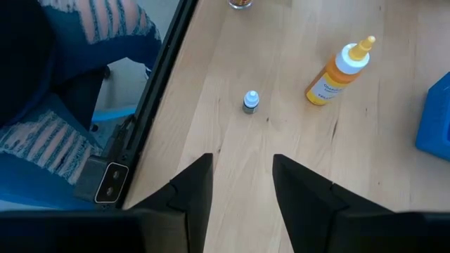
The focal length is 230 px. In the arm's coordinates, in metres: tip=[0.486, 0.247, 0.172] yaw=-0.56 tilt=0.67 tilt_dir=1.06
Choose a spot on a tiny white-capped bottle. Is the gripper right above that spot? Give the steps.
Tiny white-capped bottle: at (251, 102)
Spot straight below the gripper: (238, 185)
Gap right in the picture ≈ 0.017 m
Gap up in the picture ≈ 0.094 m
Picture right, in the arm's axes = (cos(yaw), sin(yaw)) = (cos(-0.56), sin(-0.56)) = (0.847, -0.531)
Picture up, in the arm's axes = (-sin(yaw), cos(yaw)) = (0.531, 0.847)
Move = gap right × picture right + gap up × picture up = 0.017 × (0.847, -0.531) + 0.094 × (0.531, 0.847) = (0.064, 0.071) m
New position = tip + move = (0.486, 0.247) + (0.064, 0.071) = (0.550, 0.318) m
Length of the move = √(0.064² + 0.071²) = 0.096 m
Lined up (within 0.02 m)? 0.096 ≥ 0.02, so no
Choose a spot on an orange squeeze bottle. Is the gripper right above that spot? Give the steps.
Orange squeeze bottle: at (339, 70)
Spot straight below the gripper: (238, 185)
Gap right in the picture ≈ 0.103 m
Gap up in the picture ≈ 0.108 m
Picture right, in the arm's axes = (cos(yaw), sin(yaw)) = (cos(-0.56), sin(-0.56)) = (0.847, -0.531)
Picture up, in the arm's axes = (-sin(yaw), cos(yaw)) = (0.531, 0.847)
Move = gap right × picture right + gap up × picture up = 0.103 × (0.847, -0.531) + 0.108 × (0.531, 0.847) = (0.145, 0.037) m
New position = tip + move = (0.486, 0.247) + (0.145, 0.037) = (0.631, 0.284) m
Length of the move = √(0.145² + 0.037²) = 0.150 m
Lined up (within 0.02 m)? 0.150 ≥ 0.02, so no
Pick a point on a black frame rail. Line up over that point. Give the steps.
Black frame rail: at (152, 105)
Spot straight below the gripper: (238, 185)
Gap right in the picture ≈ -0.115 m
Gap up in the picture ≈ 0.104 m
Picture right, in the arm's axes = (cos(yaw), sin(yaw)) = (cos(-0.56), sin(-0.56)) = (0.847, -0.531)
Picture up, in the arm's axes = (-sin(yaw), cos(yaw)) = (0.531, 0.847)
Move = gap right × picture right + gap up × picture up = -0.115 × (0.847, -0.531) + 0.104 × (0.531, 0.847) = (-0.042, 0.149) m
New position = tip + move = (0.486, 0.247) + (-0.042, 0.149) = (0.444, 0.396) m
Length of the move = √((-0.042)² + 0.149²) = 0.155 m
Lined up to begin with (within 0.02 m)? 0.155 ≥ 0.02, so no
